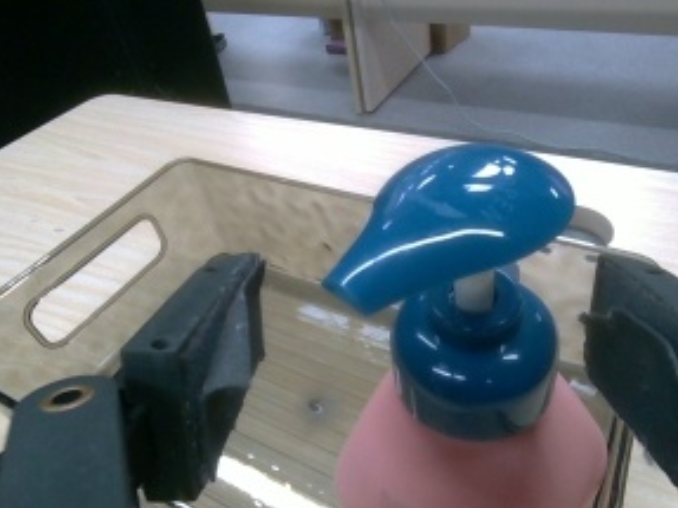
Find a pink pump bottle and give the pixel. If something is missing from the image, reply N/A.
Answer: (x=468, y=440)
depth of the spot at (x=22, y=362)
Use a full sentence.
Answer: The distance from the camera to the spot at (x=22, y=362) comes out to 261 mm.
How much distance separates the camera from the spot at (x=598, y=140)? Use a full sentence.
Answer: Looking through the camera, the spot at (x=598, y=140) is about 1502 mm away.
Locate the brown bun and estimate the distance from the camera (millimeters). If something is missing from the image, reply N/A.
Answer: N/A
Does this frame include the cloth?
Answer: No
